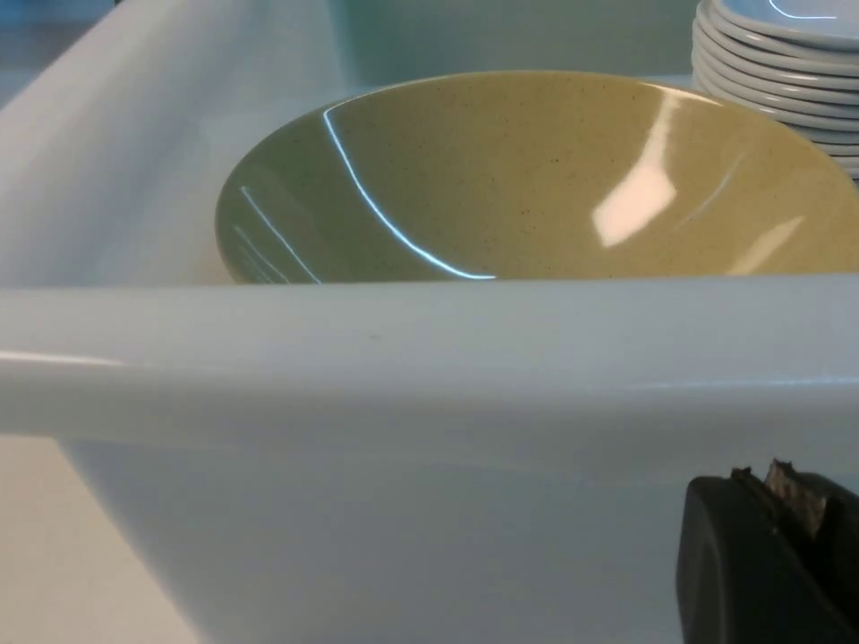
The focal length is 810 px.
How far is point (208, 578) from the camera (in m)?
0.208
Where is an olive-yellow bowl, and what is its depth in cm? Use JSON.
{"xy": [543, 180], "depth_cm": 37.6}
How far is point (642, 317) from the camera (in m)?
0.136
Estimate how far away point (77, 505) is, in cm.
29.1
